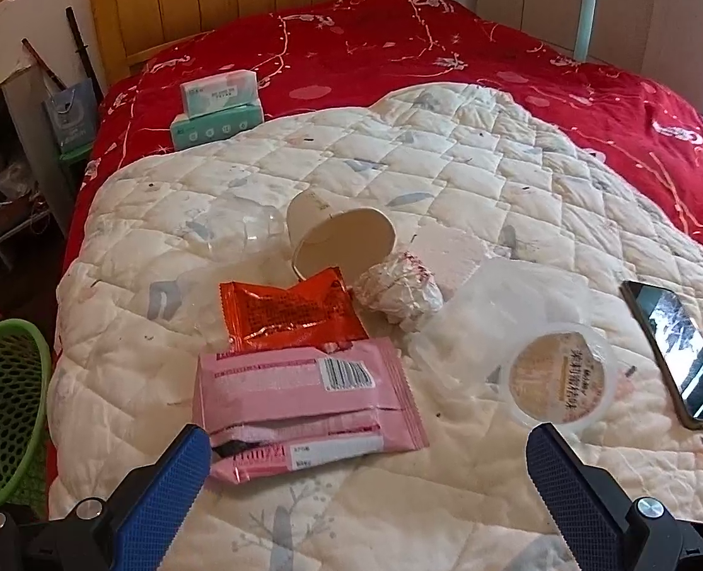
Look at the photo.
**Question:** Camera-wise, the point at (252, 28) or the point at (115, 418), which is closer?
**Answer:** The point at (115, 418), it seems.

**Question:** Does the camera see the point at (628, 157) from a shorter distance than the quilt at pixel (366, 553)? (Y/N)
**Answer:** N.

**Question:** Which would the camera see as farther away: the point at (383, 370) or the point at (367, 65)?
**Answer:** the point at (367, 65)

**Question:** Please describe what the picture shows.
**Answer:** The picture shows two gripper fingers in front of a bed with red bedding and a pale quilted cover, on which lie several wrappers, containers and other small items.

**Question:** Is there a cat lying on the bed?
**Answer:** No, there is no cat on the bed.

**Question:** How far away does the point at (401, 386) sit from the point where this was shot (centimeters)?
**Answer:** It's about 23.4 centimeters away.

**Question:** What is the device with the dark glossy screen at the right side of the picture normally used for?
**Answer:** Making calls and sending messages.

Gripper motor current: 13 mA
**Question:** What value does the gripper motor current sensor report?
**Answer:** 13 mA

